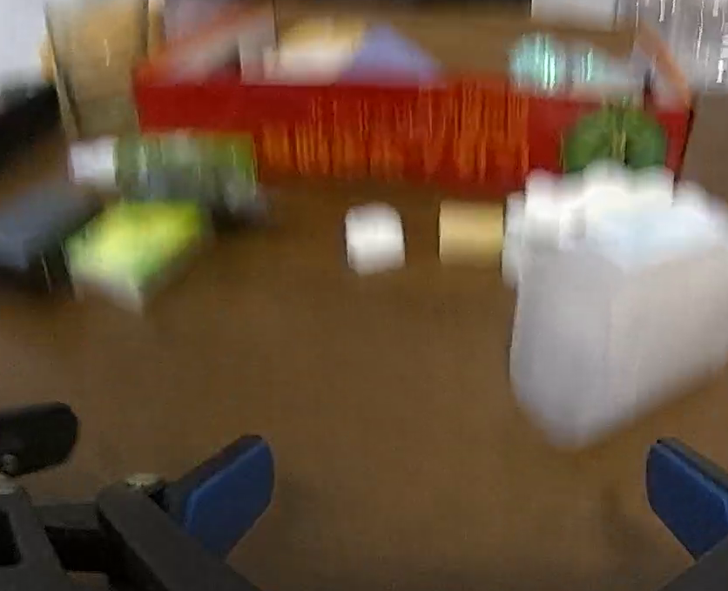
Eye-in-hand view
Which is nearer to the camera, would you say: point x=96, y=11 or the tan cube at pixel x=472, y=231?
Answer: the tan cube at pixel x=472, y=231
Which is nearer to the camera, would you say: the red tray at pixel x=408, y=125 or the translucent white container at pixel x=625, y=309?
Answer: the translucent white container
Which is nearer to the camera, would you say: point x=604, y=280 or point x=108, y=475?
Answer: point x=604, y=280
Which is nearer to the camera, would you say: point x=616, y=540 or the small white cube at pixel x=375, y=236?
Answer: point x=616, y=540
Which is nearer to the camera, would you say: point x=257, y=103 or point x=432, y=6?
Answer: point x=257, y=103
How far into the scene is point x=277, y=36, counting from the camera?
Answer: 21.7 inches
